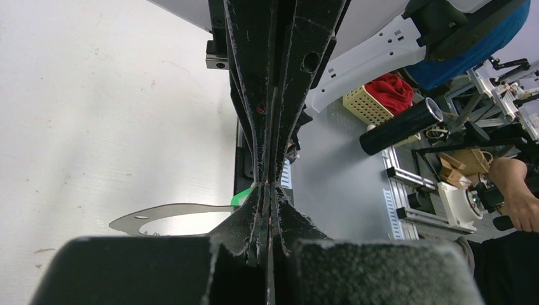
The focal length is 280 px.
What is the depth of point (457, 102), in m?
3.278
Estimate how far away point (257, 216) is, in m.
0.096
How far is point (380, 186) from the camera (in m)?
0.772
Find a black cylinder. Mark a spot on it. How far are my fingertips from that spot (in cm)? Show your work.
Where the fingertips would meet: at (270, 189), depth ≈ 14.9 cm
Black cylinder: at (421, 115), depth ≈ 67.4 cm
Ahead = object depth - fingertip depth = 67.4 - 14.9 = 52.5 cm
Right of the fingertips ≈ 36.7 cm
Down from the fingertips ≈ -11.4 cm
Distance = √(ahead² + right² + down²) = √(52.5² + 36.7² + (-11.4)²) = 65.1 cm
